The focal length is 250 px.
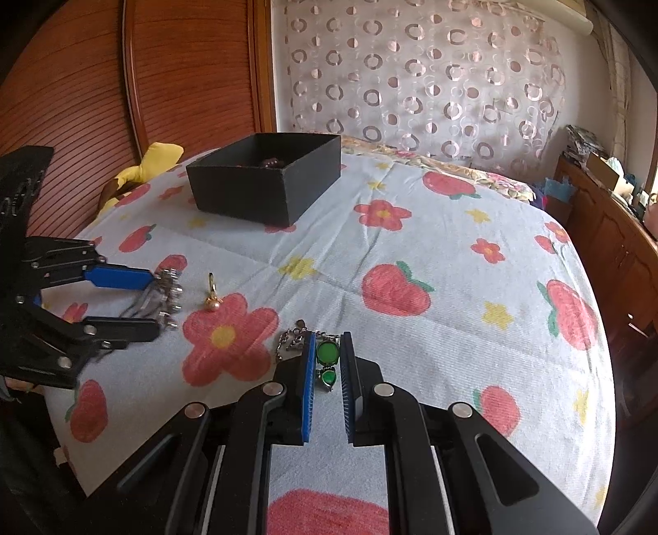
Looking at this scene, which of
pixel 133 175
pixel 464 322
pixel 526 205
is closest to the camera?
pixel 464 322

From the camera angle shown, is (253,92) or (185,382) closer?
(185,382)

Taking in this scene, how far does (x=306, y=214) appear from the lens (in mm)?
239

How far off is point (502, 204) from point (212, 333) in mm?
355

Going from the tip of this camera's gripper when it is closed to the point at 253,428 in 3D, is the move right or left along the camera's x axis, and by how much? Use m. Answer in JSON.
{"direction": "left", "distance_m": 0.022}

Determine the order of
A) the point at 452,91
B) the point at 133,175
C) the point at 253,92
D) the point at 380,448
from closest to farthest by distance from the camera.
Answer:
the point at 380,448, the point at 133,175, the point at 253,92, the point at 452,91

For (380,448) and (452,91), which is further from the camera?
(452,91)

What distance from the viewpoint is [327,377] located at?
119 millimetres

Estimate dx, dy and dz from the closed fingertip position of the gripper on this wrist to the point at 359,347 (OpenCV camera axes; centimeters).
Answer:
(1.6, 0.2, 0.8)

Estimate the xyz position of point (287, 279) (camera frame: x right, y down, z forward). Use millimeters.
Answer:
(-29, 1, 177)

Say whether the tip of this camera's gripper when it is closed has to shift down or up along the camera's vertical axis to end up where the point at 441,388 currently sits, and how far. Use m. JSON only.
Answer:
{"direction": "down", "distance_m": 0.023}

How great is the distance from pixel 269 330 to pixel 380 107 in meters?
2.084

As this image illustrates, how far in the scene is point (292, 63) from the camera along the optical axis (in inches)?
62.34

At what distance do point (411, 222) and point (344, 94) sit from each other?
203.7 centimetres

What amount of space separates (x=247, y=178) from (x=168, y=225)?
0.399 ft

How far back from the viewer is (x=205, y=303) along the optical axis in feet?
0.527

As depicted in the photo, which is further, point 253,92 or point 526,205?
point 253,92

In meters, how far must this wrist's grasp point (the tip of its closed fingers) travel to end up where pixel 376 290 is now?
0.057

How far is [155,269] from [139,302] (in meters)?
0.043

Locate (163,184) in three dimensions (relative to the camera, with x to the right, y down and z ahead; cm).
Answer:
(-27.8, -15.6, 34.1)

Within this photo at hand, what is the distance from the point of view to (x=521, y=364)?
11.9cm

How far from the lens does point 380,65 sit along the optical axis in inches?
54.73

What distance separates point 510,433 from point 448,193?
0.273 meters

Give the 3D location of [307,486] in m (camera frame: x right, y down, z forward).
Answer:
(-0.009, 0.093, 0.084)

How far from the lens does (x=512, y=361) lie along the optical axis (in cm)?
12.2

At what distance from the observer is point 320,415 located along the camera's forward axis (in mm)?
110

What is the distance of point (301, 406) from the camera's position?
0.241 ft
